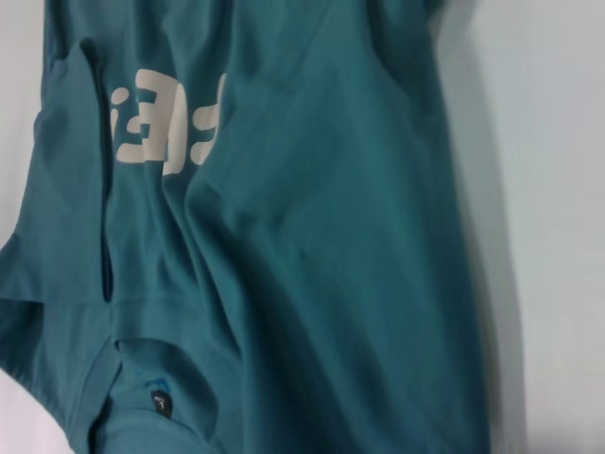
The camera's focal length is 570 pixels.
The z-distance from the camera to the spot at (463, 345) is 19.5 centimeters.
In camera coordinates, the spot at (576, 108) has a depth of 18.1 centimeters.
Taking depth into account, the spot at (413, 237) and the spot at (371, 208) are 2.3 centimeters apart.
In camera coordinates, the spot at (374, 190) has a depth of 22.5 centimeters.
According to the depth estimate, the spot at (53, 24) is 48.5 centimeters from the camera.
